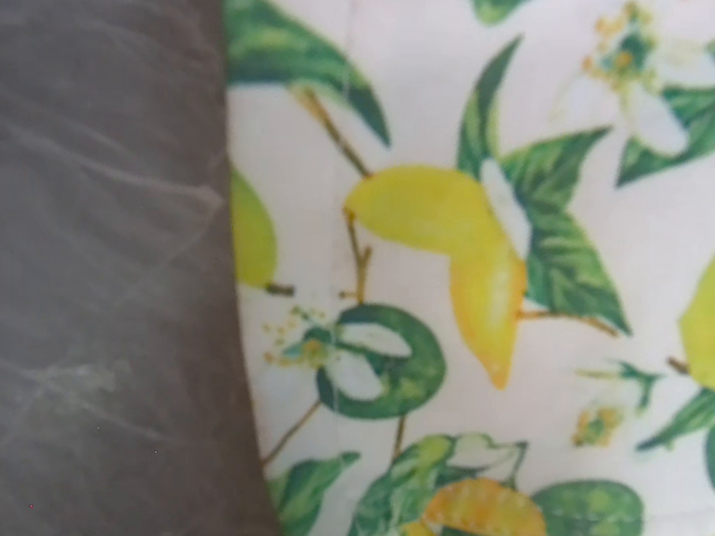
Estimate the real-world distance between the point at [684, 367] and the point at [83, 500].
96mm

How far does the camera sit from the point at [16, 285]?
76mm

What's the distance to the point at [485, 330] from the camera position?
75mm

Report the depth value at the point at [684, 367].
79mm

Tell me the distance from the camera to the point at [83, 500].
83mm

Has the point at [380, 169] got more than 41mm of space between it and the camera? True or false?
True

Give me the range from the camera to the point at [542, 346].
76mm

